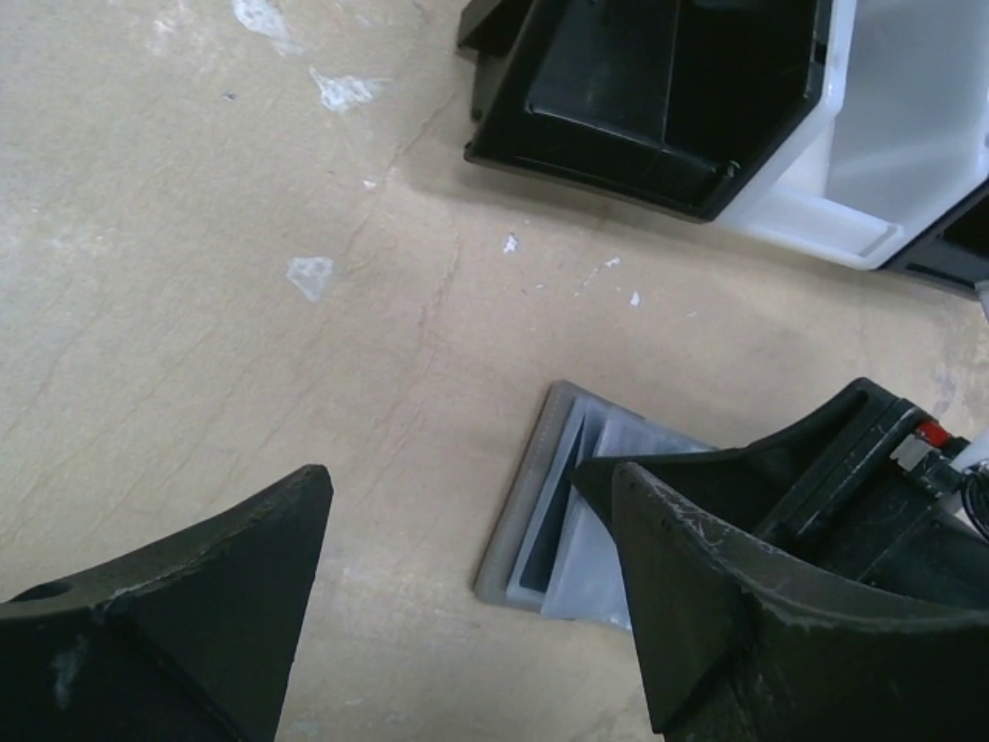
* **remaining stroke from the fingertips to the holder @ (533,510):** 2.1 inches.
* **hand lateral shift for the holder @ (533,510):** Right by 0.9 inches.
